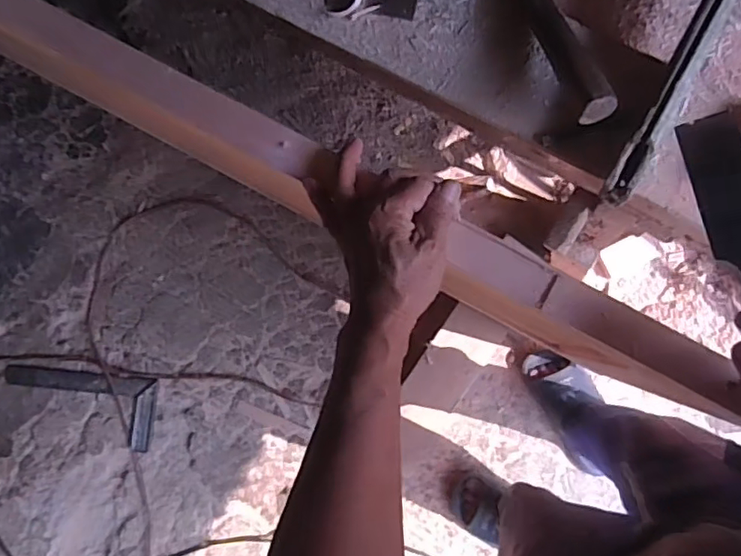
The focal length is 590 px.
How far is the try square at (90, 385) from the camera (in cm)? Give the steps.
Edges: (5, 381), (157, 399)
Real size ≈ 33.8 cm
Size in pixels = √((157 − 5)² + (399 − 381)²) = 153 px
Depth = focal length × real size / size in pixels = 590 × 33.8 / 153 = 130.3 cm
